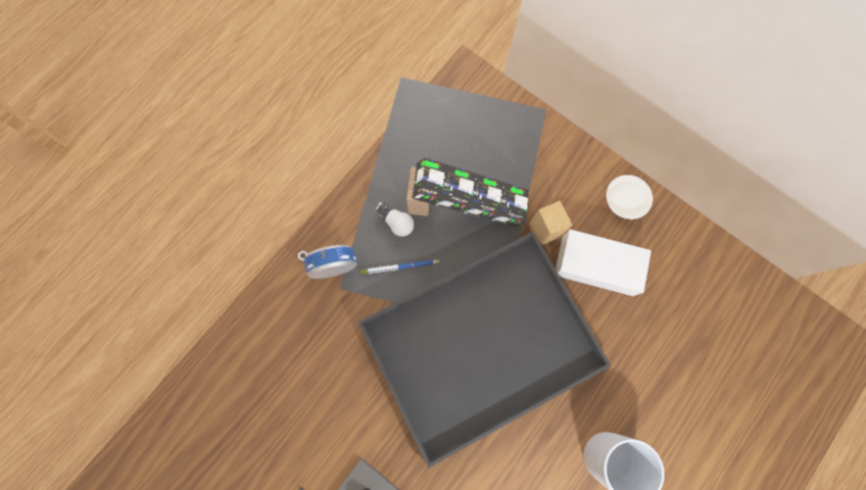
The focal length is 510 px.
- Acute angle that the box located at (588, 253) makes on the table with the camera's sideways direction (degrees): 15°
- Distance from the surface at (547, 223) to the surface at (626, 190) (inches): 8.3 inches
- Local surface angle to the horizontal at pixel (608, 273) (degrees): 0°
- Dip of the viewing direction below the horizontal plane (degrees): 77°
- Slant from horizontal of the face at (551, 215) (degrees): 0°
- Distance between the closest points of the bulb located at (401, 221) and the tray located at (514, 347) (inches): 3.9 inches
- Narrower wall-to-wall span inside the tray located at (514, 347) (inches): 9.7 inches
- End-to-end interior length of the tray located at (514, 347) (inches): 13.0 inches
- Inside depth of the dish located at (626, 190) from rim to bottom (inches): 0.6 inches
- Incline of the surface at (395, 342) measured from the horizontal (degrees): 0°
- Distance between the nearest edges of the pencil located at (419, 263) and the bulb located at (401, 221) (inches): 1.9 inches
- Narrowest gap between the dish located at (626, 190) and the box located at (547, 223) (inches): 4.1 inches
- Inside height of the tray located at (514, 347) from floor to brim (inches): 1.2 inches
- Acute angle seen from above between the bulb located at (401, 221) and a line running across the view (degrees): 38°
